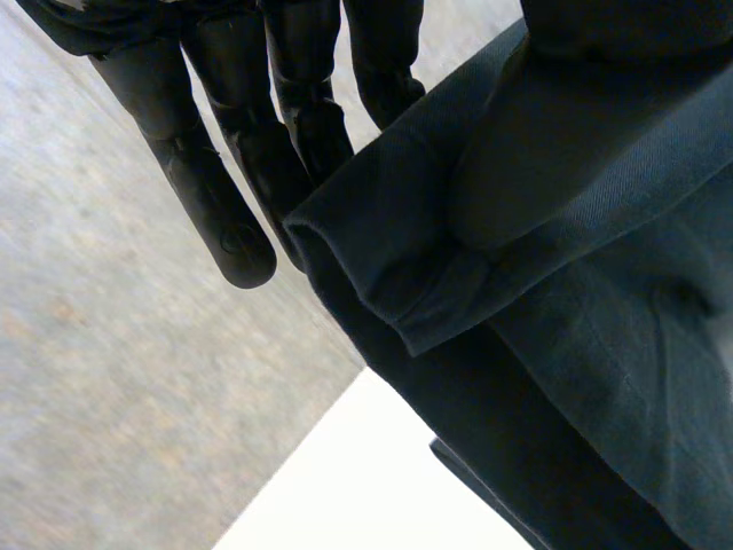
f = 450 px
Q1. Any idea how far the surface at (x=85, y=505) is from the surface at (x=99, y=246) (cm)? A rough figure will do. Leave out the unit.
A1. 37

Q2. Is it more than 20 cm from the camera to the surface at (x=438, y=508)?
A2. yes

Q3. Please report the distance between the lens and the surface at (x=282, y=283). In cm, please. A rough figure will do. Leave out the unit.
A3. 75

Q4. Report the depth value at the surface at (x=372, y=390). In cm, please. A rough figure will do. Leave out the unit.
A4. 72

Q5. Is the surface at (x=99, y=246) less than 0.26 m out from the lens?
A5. no

